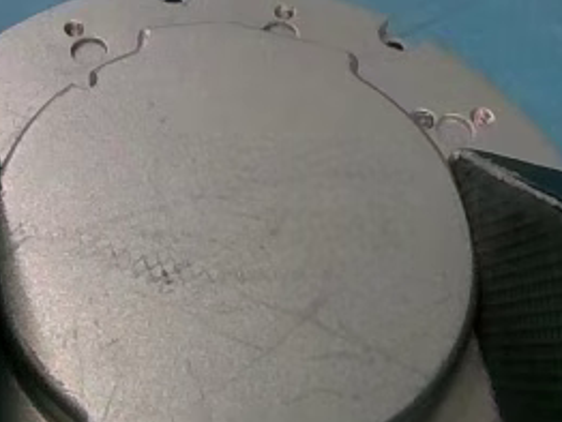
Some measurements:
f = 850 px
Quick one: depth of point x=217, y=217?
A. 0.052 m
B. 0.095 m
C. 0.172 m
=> B.
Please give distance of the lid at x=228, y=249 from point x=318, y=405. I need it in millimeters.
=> 19 mm
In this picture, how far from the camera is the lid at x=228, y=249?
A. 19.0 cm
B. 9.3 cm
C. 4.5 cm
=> B.
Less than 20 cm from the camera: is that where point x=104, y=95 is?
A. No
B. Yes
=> B.
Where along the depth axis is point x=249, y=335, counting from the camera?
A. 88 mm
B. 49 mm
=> A.
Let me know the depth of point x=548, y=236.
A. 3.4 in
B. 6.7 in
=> A.
